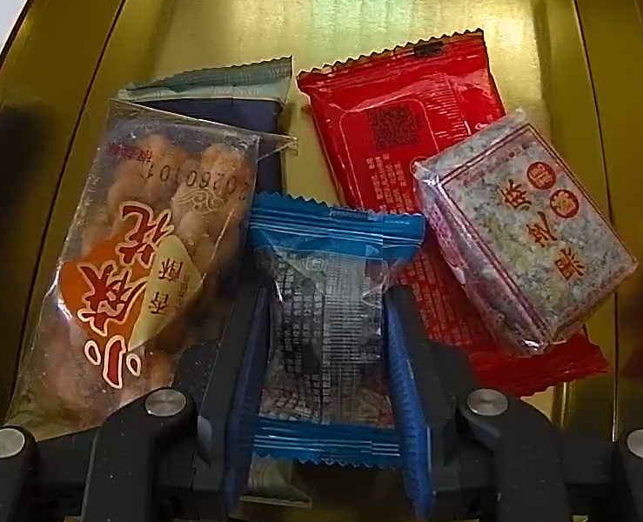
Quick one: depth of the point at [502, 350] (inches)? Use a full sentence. The camera sees the point at [502, 350] at a depth of 4.9 inches.
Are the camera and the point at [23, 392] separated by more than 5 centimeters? Yes
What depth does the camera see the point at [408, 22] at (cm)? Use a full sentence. The range from the camera to the point at [408, 22] is 17.5 centimeters.
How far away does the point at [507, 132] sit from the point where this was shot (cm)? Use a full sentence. The point at [507, 132] has a depth from the camera of 12.0 centimeters.
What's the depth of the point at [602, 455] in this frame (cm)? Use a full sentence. The point at [602, 455] has a depth from the camera of 7.4 centimeters.
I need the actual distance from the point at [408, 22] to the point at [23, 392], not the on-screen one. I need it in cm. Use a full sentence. The vector from the point at [408, 22] to the point at [23, 392] has a length of 16.7 centimeters.
